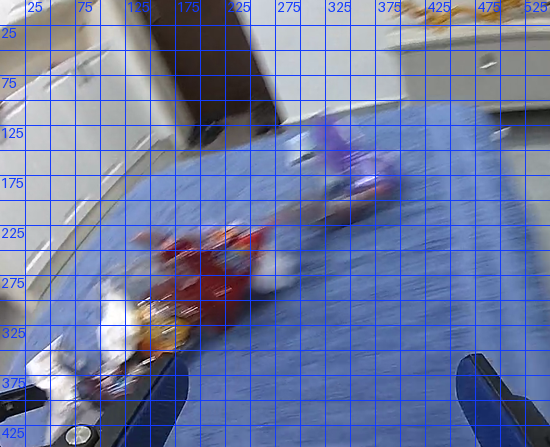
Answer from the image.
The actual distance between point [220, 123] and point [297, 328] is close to 7.4 feet.
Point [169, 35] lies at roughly 7.3 feet from the camera.
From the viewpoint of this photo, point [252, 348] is 0.9 feet away.
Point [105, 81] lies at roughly 7.0 feet from the camera.
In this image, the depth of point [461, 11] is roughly 3.5 feet.
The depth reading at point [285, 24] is 4.7 feet.
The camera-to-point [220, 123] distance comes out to 7.8 feet.
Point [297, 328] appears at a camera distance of 0.9 feet.
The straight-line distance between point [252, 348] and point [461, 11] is 4.4 feet.
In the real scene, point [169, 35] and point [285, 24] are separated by 3.8 feet, point to point.
